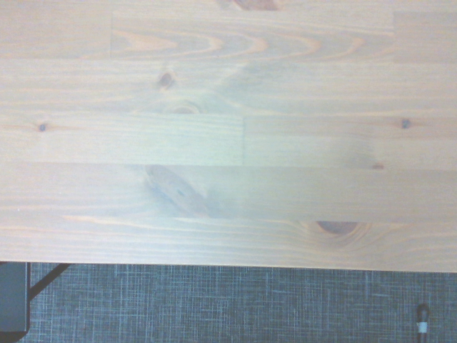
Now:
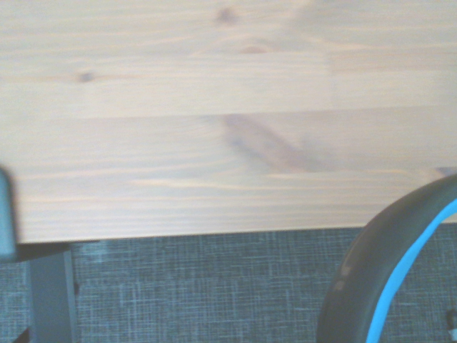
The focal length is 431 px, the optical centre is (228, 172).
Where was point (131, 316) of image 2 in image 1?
[124, 283]
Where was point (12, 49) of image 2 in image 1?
out of view
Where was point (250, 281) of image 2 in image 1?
hidden
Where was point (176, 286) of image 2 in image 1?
hidden
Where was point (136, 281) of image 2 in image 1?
hidden
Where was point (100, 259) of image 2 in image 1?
hidden
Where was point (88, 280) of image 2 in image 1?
hidden
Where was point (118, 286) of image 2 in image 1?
hidden
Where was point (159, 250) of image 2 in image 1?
hidden
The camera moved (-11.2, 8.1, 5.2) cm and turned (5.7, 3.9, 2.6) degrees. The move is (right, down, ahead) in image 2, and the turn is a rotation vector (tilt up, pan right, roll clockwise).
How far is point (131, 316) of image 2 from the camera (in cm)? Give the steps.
In image 1: (124, 283)
Lens distortion: small
Without the rotation = (124, 283) rotated by (-5.7, -3.9, -2.6) degrees = (95, 338)
Shift in x = 95 - 131 = -36 px
Pixels from centre = 95 - 228 = -133 px
Depth = (focal length * move right - pixels from centre * move ahead) / shift = (431 * (-11.2) - (-133) * 5.2) / (-36) = (-4827.2 - (-691.6)) / (-36) = -4135.6 / (-36) = 114.9 cm
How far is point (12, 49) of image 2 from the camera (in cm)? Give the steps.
In image 1: out of view, so can't triangulate
Estimated depth ≈ 35.3 cm
